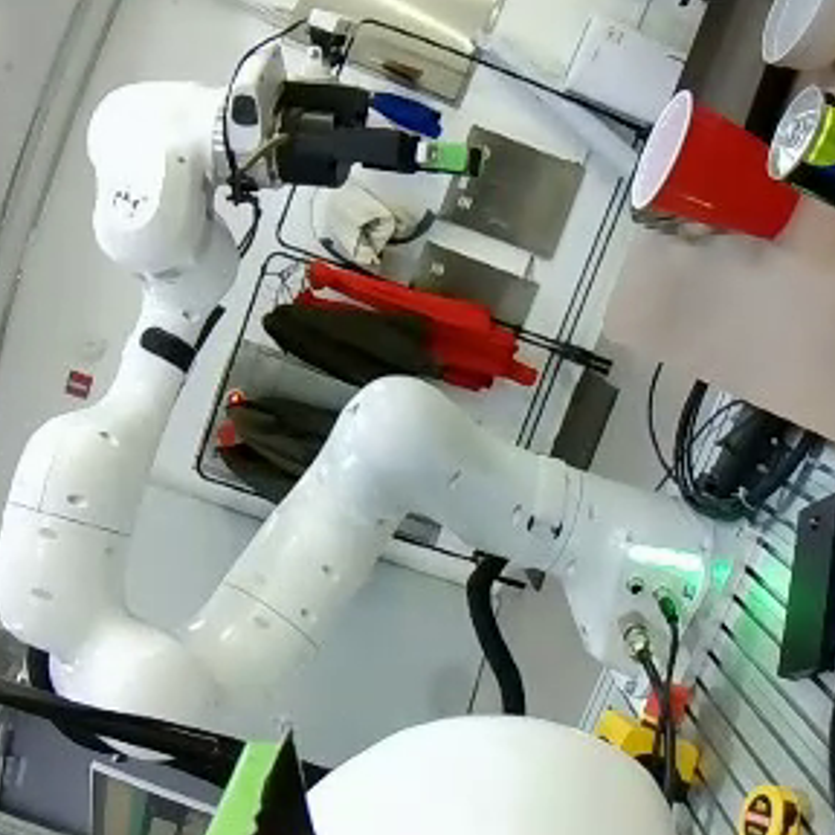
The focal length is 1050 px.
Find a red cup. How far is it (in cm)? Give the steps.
Pixel: (705, 163)
Edges: (697, 222), (744, 129)
Span in the image = √((744 − 697)² + (222 − 129)²) = 104 px
Physical span ≈ 8.1 cm
Distance from the camera = focal length × physical span ÷ span in the image = 1050 × 8.1 ÷ 104 = 81.8 cm
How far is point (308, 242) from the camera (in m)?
4.665
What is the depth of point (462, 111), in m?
4.655
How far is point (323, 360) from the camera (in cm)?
466.2
